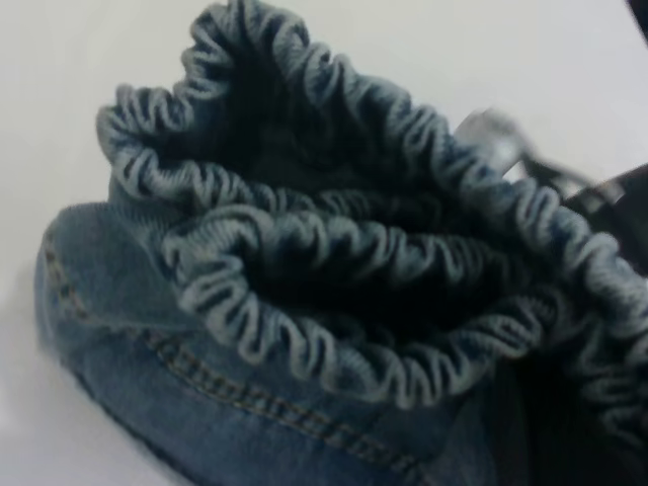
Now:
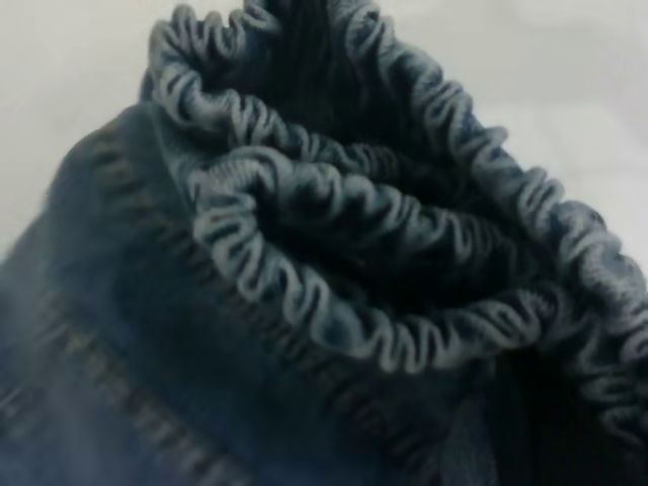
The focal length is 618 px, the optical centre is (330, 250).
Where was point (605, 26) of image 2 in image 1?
[627, 127]
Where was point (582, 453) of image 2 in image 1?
on the gripper
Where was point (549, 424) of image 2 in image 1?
on the gripper
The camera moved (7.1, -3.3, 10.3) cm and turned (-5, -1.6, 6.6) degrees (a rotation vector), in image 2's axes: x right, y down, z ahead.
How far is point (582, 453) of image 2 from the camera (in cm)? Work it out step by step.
In image 1: it moves with the camera, so can't triangulate
Depth by eye ~ 8.9 cm
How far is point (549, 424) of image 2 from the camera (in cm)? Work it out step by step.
In image 1: it moves with the camera, so can't triangulate
Depth by eye ~ 9.6 cm
